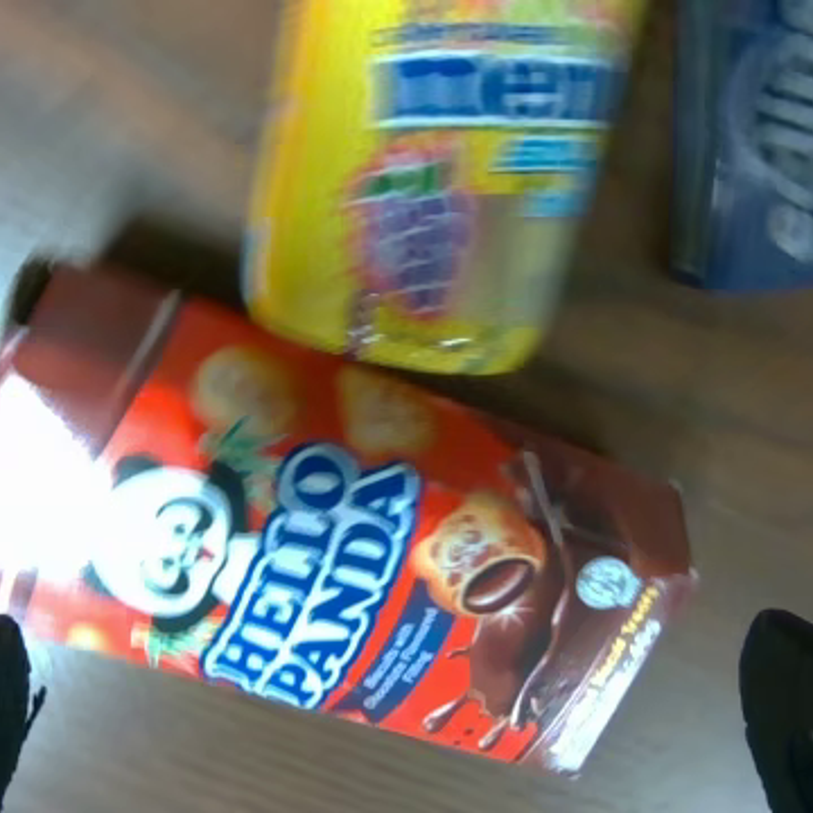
So the gripper's too far from the blue packet — which way should it move in the image, up or down?
up
Someone wants to drag the yellow snack bag at pixel <448, 98> to the blue packet. Do they drag it right or left in the picture?
right
The yellow snack bag at pixel <448, 98> is the target. Which way does the red carton at pixel <251, 520> have to move in the image to reach it, right or left?
right
Tell me whether the blue packet needs to go down or up in the image to reach the red carton at pixel <251, 520>.
down
In the photo, compared with the yellow snack bag at pixel <448, 98>, is the red carton at pixel <251, 520> down or up?
down
